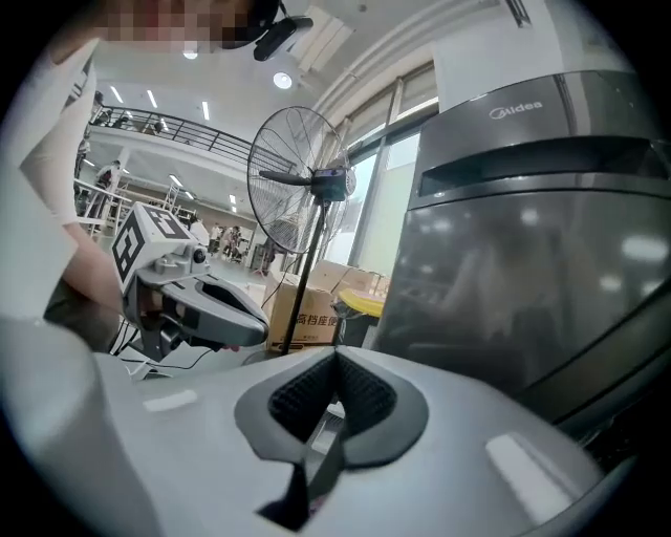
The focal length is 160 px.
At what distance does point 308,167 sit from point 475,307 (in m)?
0.798

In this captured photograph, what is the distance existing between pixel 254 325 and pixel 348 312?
0.514 metres

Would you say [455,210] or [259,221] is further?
[259,221]

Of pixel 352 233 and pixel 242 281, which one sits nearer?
pixel 352 233

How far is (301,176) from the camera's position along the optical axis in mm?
658

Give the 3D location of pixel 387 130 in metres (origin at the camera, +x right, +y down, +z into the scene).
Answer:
(0.697, -1.830, 1.662)

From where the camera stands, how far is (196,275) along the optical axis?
0.493 feet

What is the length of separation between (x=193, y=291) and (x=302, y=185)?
689 millimetres

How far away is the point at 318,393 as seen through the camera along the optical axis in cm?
8.5

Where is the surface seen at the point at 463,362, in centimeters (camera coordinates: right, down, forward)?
(6.9, 5.1, 6.4)

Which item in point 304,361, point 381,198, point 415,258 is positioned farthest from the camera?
point 381,198

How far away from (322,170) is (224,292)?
70.6cm

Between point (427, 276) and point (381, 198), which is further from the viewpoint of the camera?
point (381, 198)

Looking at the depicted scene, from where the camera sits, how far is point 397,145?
1.621 meters

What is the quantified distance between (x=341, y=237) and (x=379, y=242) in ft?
2.303

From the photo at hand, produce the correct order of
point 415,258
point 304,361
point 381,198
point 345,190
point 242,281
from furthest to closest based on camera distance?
point 242,281, point 381,198, point 345,190, point 415,258, point 304,361

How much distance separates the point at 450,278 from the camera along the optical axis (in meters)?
0.084

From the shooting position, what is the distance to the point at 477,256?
71 mm

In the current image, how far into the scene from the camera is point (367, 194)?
69.45 inches

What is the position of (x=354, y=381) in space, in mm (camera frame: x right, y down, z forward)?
(12, 69, 85)

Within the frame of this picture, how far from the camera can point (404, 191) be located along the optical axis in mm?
1396

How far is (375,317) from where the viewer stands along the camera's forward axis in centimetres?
57.0

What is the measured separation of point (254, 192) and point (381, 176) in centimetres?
168.1
